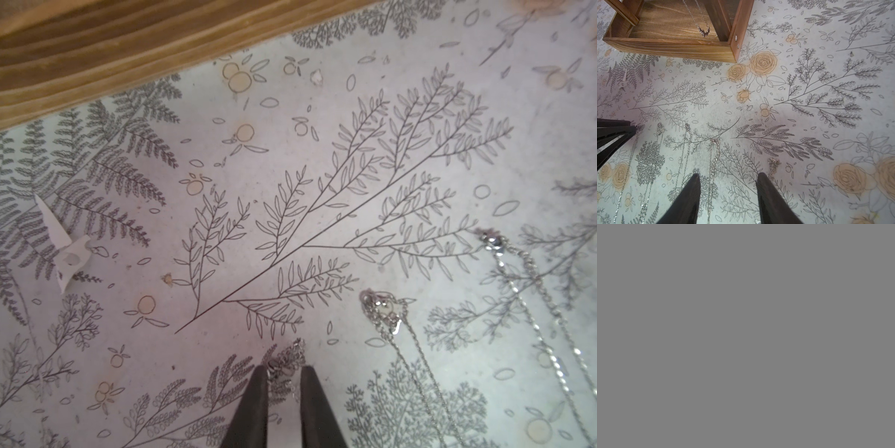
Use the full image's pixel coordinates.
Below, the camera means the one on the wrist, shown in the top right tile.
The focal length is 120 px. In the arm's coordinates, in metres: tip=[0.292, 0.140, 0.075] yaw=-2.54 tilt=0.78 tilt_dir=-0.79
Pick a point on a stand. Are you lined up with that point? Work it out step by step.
Stand: pixel (677, 47)
Going straight down, the gripper lands at: (737, 171)
Offset right in the image ≈ -0.091 m
Offset up in the image ≈ 0.167 m
Image right, in the arm's axes = (cos(yaw), sin(yaw)) = (cos(-2.54), sin(-2.54)) = (-0.824, -0.566)
Image up, in the arm's axes = (-sin(yaw), cos(yaw)) = (0.566, -0.824)
Move = offset right × image right + offset up × image up = -0.091 × (-0.824, -0.566) + 0.167 × (0.566, -0.824) = (0.170, -0.086) m
New position = tip + move = (0.292, 0.140) + (0.170, -0.086) = (0.462, 0.054) m
Length of the move = √(0.170² + (-0.086)²) = 0.191 m
Lined up (within 0.02 m)? 0.191 ≥ 0.02, so no
